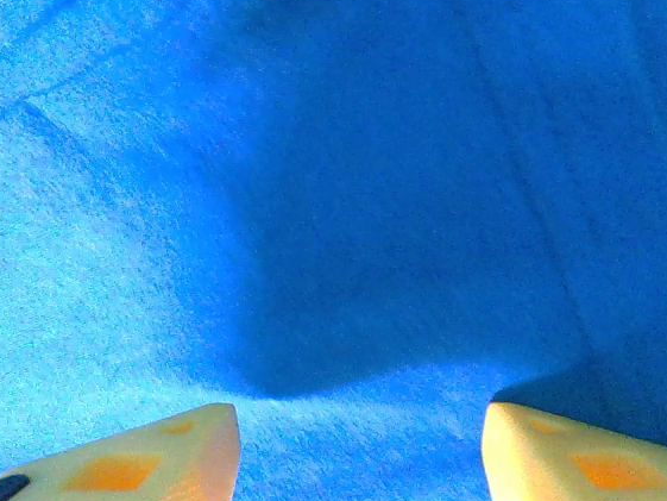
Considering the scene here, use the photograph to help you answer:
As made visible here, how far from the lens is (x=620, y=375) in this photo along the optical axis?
79mm

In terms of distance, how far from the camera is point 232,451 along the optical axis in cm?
9.1

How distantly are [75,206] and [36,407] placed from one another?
0.070m

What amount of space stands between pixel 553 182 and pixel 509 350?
0.031 meters

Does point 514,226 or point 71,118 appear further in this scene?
point 71,118

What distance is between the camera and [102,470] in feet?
0.237

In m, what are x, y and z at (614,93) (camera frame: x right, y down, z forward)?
(0.042, -0.023, 0.067)

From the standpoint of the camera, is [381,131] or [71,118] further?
[71,118]

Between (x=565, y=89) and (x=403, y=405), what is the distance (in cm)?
6.7

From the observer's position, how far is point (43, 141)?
0.104 meters

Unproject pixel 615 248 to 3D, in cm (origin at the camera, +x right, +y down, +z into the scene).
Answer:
(4.6, 0.0, 7.3)

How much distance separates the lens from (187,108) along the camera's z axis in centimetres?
9.0

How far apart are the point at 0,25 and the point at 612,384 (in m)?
0.139

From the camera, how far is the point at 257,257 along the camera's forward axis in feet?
0.314

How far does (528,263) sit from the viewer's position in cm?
7.8

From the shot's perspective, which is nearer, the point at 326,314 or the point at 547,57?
the point at 547,57

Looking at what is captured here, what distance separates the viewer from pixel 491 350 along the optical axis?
85mm

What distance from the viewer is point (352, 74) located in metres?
0.078

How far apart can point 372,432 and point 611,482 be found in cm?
4.8

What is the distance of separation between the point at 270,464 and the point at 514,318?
0.071 metres

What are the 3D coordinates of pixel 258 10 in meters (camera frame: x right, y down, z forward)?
(-0.013, -0.041, 0.080)
